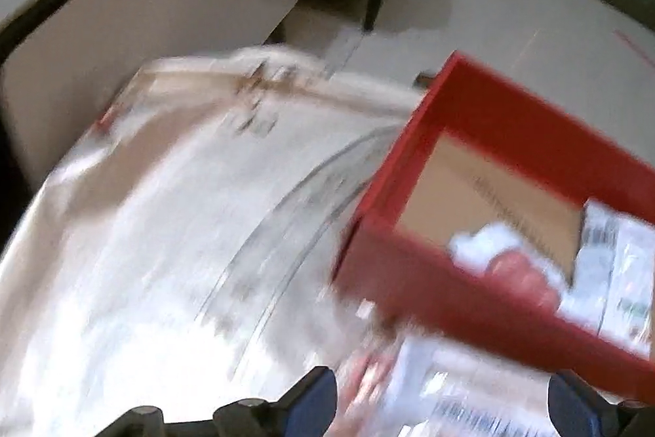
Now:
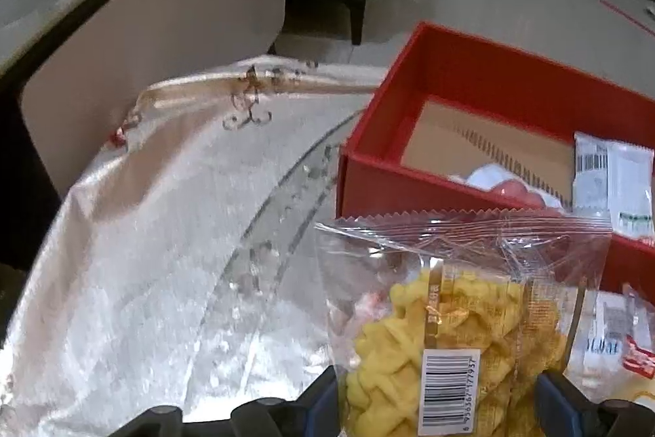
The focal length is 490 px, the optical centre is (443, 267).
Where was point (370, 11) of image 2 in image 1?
[388, 1]
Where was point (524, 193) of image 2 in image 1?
[527, 270]
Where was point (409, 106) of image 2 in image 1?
[423, 141]
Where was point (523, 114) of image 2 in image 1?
[538, 169]
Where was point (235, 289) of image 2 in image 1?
[213, 328]
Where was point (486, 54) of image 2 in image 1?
[515, 101]
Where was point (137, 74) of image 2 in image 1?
[136, 48]
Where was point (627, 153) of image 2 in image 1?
[636, 234]
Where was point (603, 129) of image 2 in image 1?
[616, 201]
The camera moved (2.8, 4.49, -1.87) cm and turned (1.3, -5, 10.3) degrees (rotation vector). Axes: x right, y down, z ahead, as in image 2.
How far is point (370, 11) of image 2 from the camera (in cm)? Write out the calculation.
In image 1: (388, 1)
Lens distortion: too large to triangulate
Depth by eye ≈ 106.0 cm
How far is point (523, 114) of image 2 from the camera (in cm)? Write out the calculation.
In image 1: (538, 169)
Lens distortion: too large to triangulate
Depth by eye ≈ 40.7 cm
